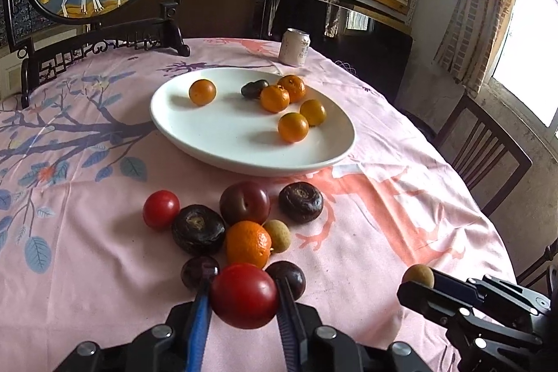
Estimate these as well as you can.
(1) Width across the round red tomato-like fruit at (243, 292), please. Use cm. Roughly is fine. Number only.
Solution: 3
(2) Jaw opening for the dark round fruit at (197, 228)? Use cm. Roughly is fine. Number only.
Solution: 4
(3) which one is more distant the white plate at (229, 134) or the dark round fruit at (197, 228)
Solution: white plate
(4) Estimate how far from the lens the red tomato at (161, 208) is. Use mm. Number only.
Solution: 186
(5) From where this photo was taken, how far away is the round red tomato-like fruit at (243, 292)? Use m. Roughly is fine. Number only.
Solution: 0.11
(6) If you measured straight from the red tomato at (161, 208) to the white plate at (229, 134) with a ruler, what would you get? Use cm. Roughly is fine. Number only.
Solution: 14
